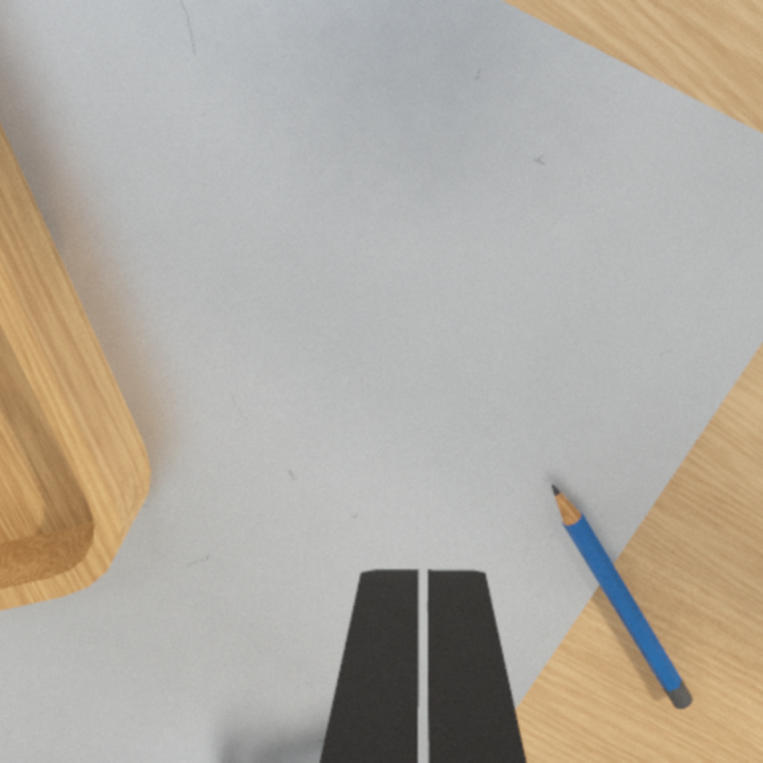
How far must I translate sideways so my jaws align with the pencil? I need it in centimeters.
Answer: 7.2 cm to the right, approximately.
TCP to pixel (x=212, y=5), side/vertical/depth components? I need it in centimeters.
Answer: 5.9 cm to the left, 6.0 cm up and 18.6 cm forward from the fingertips.
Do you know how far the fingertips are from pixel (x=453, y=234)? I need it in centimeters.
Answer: The gap is 18.8 cm.
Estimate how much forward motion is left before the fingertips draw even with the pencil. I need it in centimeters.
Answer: About 18.3 cm.
